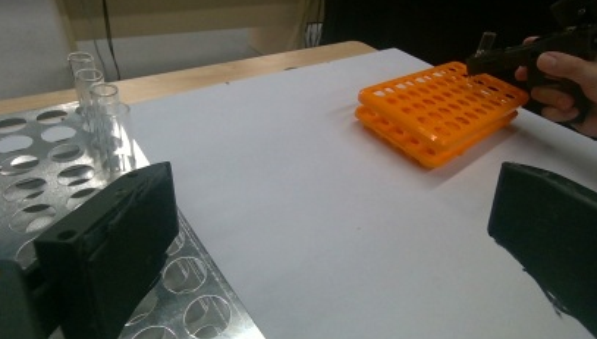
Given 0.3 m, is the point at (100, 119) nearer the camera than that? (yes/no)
Yes.
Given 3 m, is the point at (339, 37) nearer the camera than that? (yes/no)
Yes.
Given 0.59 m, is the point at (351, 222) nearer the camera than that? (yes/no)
Yes.
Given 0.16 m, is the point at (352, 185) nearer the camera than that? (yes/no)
No.
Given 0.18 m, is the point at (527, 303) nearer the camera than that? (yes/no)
No.
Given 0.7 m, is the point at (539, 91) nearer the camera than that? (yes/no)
Yes.
